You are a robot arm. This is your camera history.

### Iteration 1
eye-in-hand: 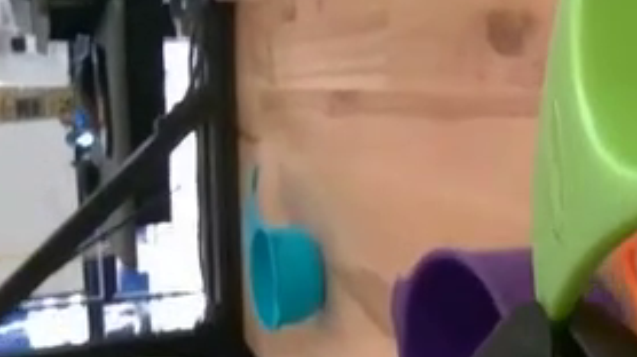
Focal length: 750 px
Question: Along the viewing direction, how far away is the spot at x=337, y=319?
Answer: Around 17.9 inches.

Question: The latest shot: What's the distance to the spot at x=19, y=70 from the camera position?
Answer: Around 124.0 inches.


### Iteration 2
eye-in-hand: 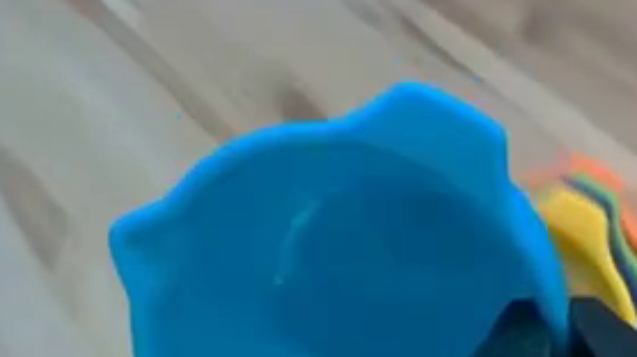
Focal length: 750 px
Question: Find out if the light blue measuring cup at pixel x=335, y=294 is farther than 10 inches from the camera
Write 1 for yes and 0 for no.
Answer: 0

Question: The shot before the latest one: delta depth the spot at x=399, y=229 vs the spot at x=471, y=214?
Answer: Around 2.7 inches.


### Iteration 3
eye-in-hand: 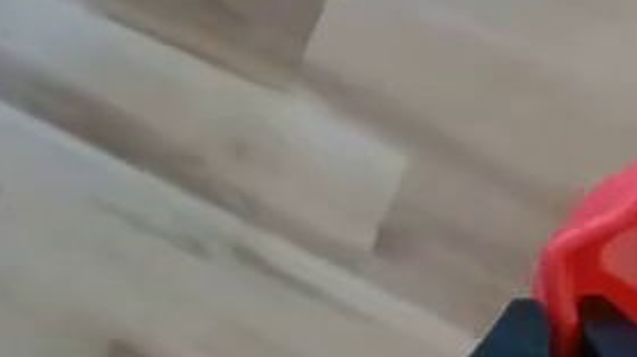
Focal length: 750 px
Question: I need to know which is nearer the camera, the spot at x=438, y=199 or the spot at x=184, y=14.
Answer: The spot at x=438, y=199.

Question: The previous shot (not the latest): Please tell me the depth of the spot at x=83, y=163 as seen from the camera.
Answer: Around 15.5 inches.

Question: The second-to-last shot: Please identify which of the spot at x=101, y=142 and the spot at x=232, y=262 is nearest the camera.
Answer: The spot at x=232, y=262.


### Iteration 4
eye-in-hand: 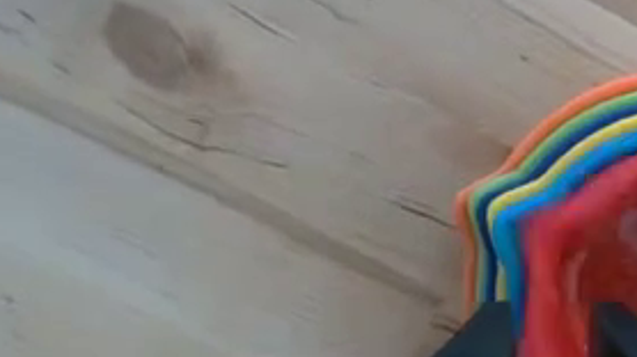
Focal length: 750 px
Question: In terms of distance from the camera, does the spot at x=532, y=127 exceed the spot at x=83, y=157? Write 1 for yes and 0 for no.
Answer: 0

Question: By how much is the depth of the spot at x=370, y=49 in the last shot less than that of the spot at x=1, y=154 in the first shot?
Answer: 114.8 inches.

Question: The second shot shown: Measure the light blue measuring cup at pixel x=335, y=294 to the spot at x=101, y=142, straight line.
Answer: Around 11.0 inches.

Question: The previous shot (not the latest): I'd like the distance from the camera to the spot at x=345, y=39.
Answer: Around 10.1 inches.

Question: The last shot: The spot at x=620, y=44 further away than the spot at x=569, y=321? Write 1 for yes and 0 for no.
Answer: 1

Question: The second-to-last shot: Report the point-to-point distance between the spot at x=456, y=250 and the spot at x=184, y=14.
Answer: Around 5.0 inches.

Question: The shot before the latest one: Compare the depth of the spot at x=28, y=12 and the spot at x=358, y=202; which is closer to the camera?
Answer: The spot at x=358, y=202.

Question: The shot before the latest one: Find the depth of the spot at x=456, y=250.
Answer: Around 9.4 inches.

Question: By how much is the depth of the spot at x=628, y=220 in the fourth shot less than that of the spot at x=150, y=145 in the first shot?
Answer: 21.0 inches.

